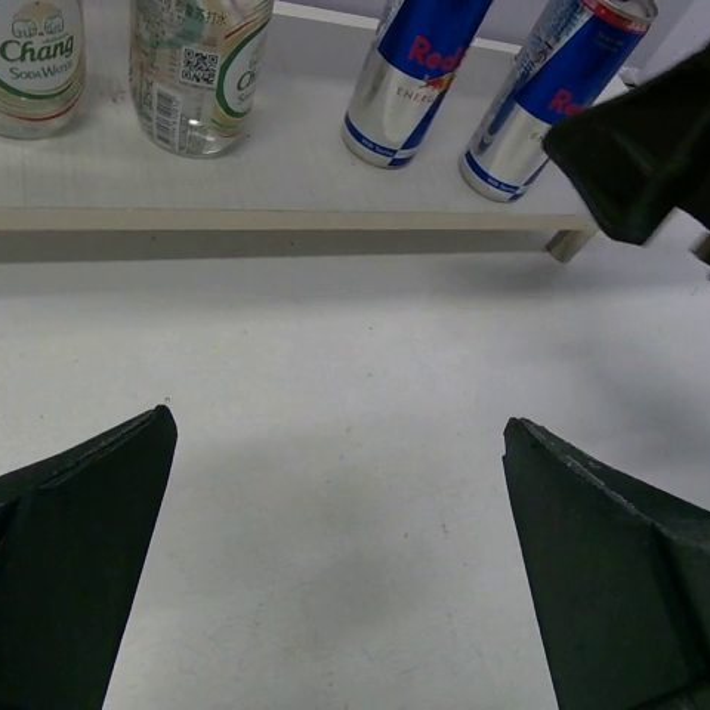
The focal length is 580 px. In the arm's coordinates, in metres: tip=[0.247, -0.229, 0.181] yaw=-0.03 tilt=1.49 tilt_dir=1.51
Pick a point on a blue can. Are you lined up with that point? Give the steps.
Blue can: at (423, 36)
Where the gripper would land if lowered straight down: (225, 578)
Offset right in the picture ≈ 0.041 m
Offset up in the picture ≈ 0.242 m
Picture right, in the arm's axes = (cos(yaw), sin(yaw)) = (cos(-0.03), sin(-0.03)) = (1.000, -0.030)
Picture up, in the arm's axes = (-sin(yaw), cos(yaw)) = (0.030, 1.000)
Move = offset right · picture right + offset up · picture up = 0.041 · (1.000, -0.030) + 0.242 · (0.030, 1.000) = (0.048, 0.241) m
New position = tip + move = (0.247, -0.229) + (0.048, 0.241) = (0.295, 0.012) m
Length of the move = √(0.048² + 0.241²) = 0.246 m
Lined up (within 0.02 m)? 0.246 ≥ 0.02, so no
